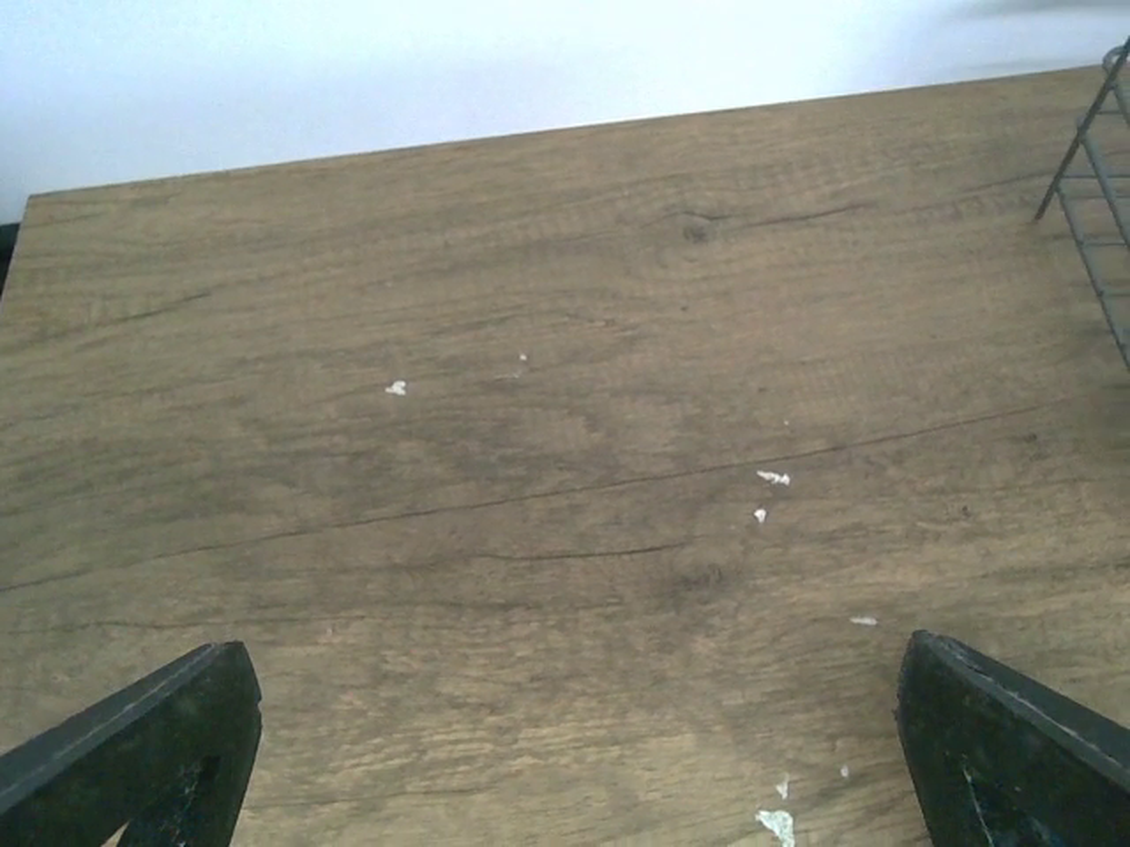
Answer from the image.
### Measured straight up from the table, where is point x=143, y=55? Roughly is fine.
Its height is 3 in.

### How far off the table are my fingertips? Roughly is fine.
The tips are 8 in up.

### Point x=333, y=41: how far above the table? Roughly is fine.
Its height is 3 in.

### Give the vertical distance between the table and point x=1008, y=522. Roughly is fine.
It's 0 in up.

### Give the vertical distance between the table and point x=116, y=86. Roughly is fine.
It's 2 in up.

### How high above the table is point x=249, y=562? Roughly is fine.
Its height is 0 in.

